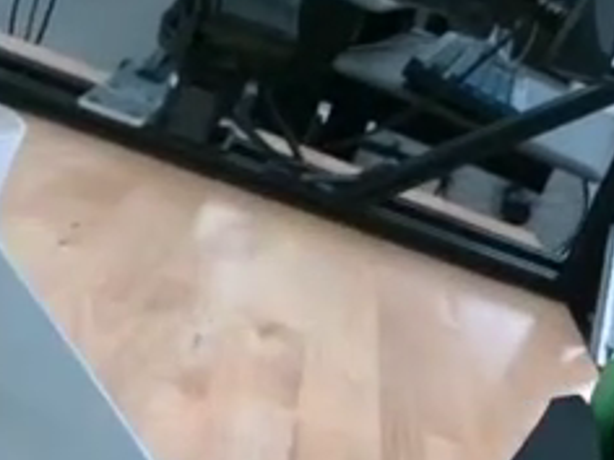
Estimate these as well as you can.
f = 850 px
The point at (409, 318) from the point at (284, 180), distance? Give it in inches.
7.1 in
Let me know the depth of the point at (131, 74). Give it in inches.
Depth: 32.0 in.
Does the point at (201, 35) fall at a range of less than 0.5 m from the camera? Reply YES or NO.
NO
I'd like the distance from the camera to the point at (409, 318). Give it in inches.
Around 24.1 in.
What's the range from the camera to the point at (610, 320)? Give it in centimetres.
I'd say 67.0 cm.
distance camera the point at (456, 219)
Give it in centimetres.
Approximately 78.9 cm.
